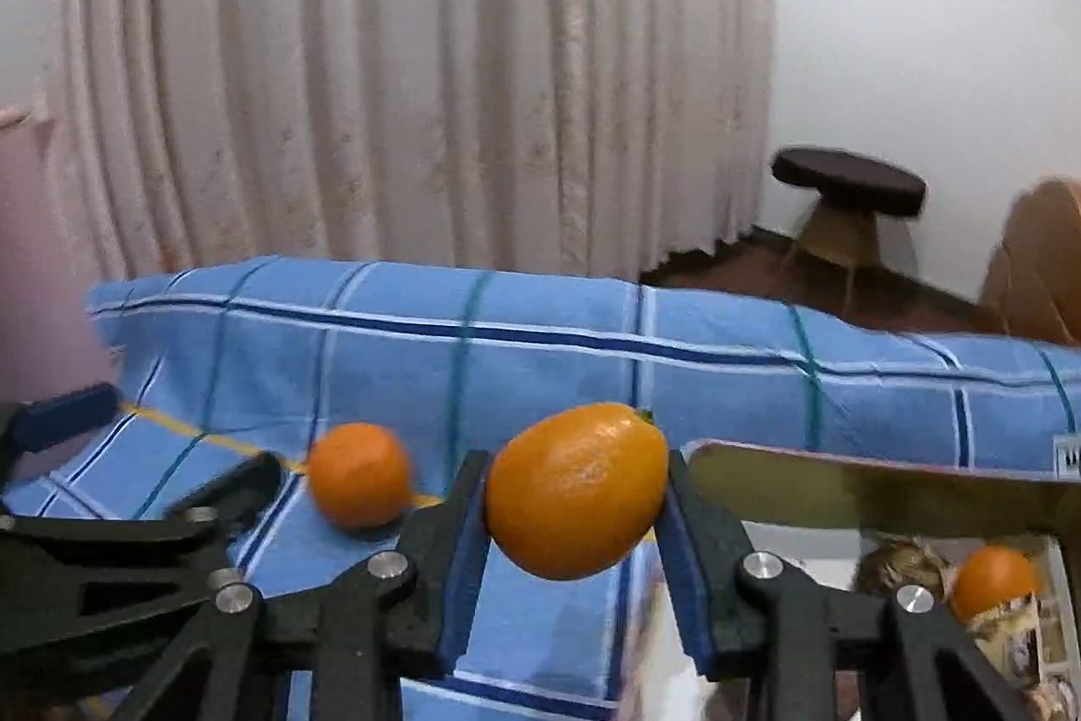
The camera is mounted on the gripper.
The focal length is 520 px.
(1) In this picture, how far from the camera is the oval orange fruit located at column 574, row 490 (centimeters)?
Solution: I'd say 9.0 centimeters.
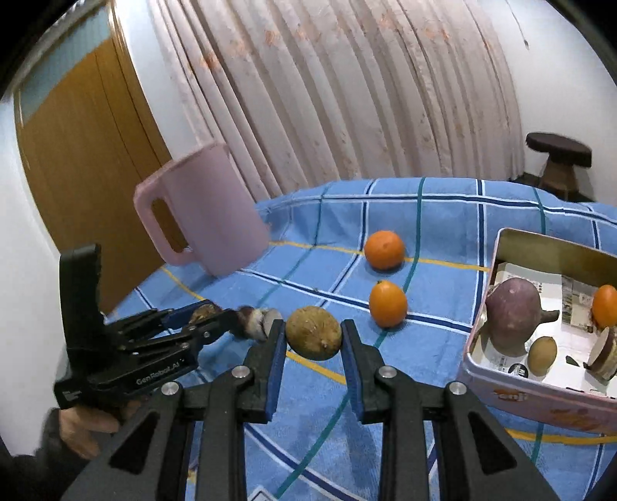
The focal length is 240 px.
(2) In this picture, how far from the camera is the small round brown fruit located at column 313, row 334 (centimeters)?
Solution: I'd say 10.3 centimeters.
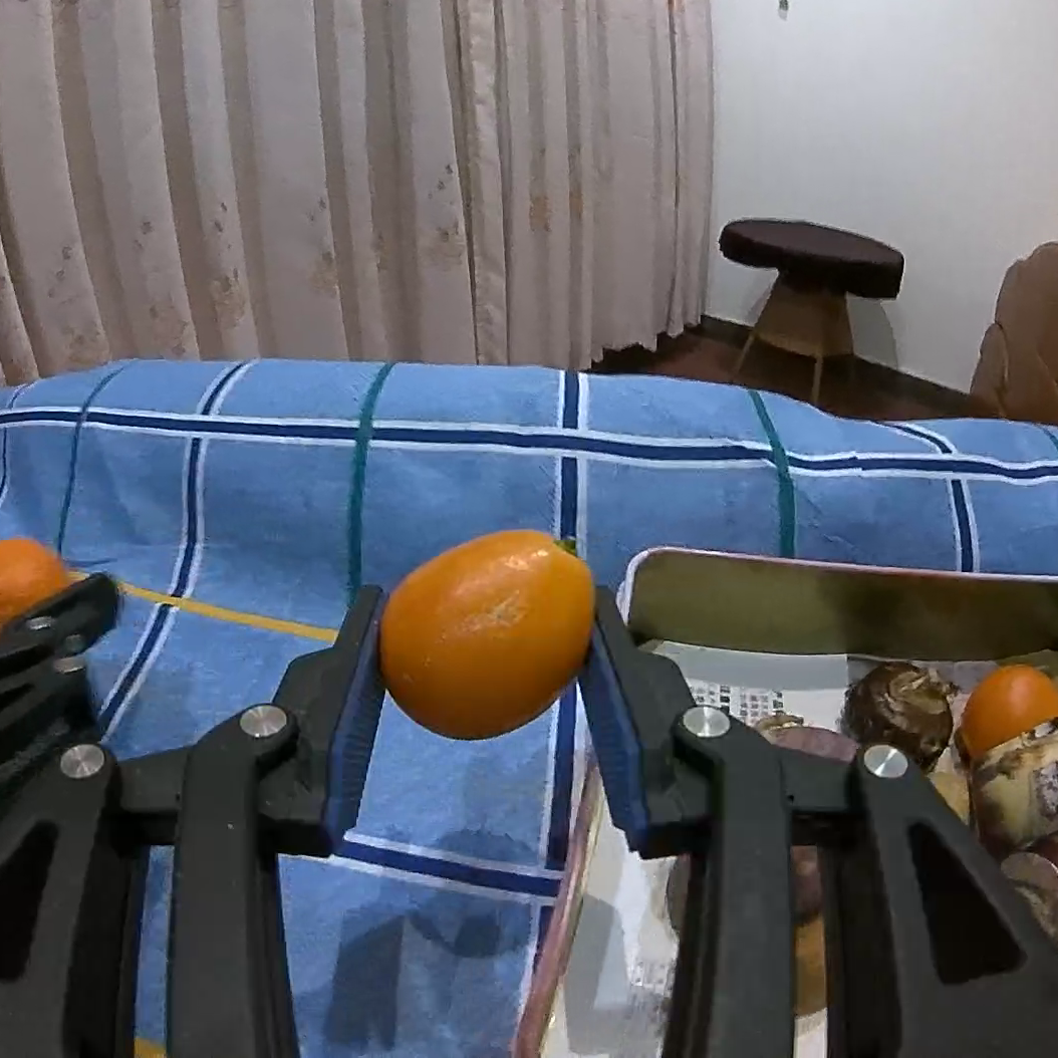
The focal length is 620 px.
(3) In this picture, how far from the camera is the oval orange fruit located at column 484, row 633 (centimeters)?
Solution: I'd say 9.0 centimeters.
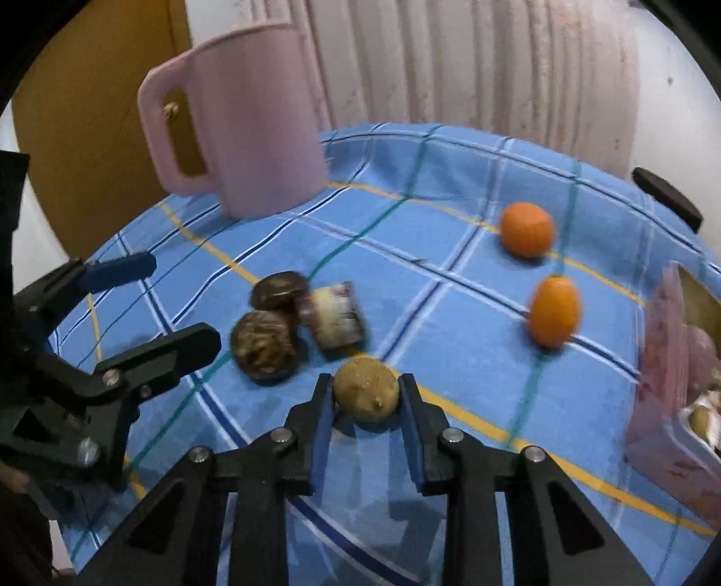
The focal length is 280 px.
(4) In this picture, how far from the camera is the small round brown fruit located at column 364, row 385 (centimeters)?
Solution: I'd say 10.4 centimeters.
